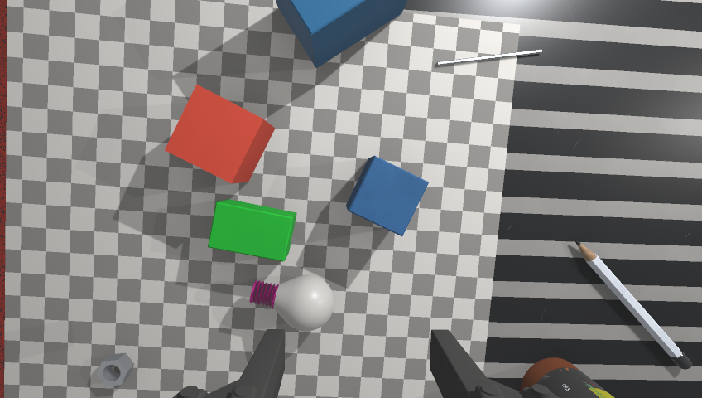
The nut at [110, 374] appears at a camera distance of 10.3 in.
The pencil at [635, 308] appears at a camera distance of 10.9 in.
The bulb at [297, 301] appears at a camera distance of 9.2 in.
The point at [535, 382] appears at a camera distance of 10.7 in.
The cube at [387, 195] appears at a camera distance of 9.0 in.
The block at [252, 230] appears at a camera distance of 9.3 in.
